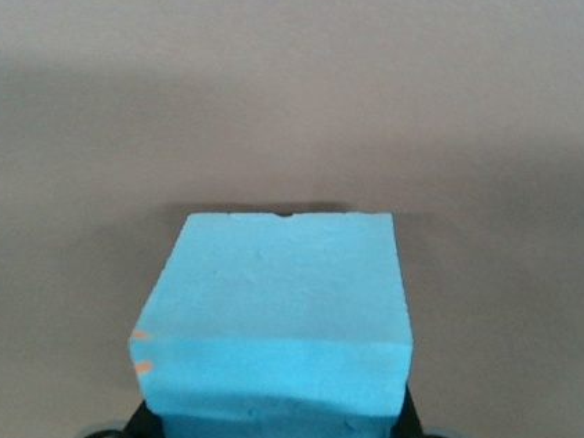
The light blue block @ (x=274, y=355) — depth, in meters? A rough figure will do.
0.12 meters, roughly.
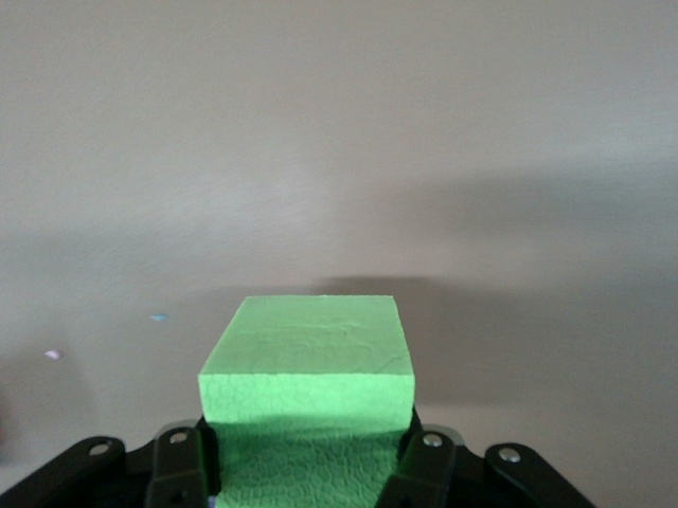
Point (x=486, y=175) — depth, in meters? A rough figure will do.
0.20 meters, roughly.
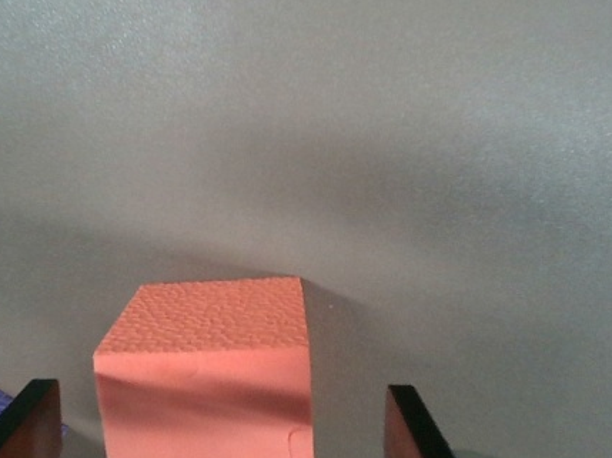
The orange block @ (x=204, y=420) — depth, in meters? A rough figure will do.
0.15 meters, roughly.
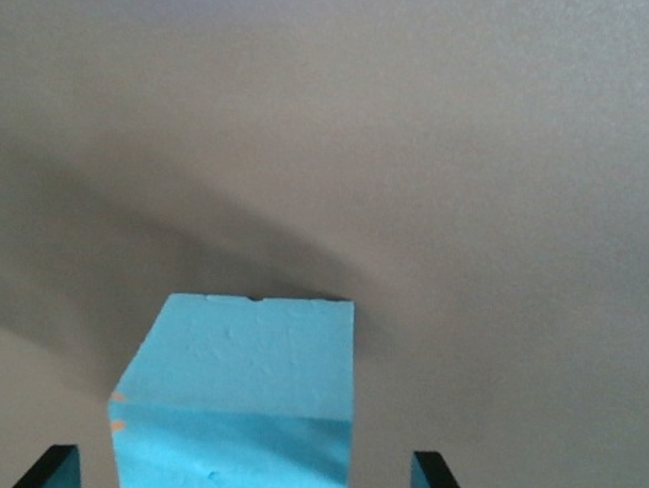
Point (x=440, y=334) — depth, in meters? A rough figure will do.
0.18 meters, roughly.
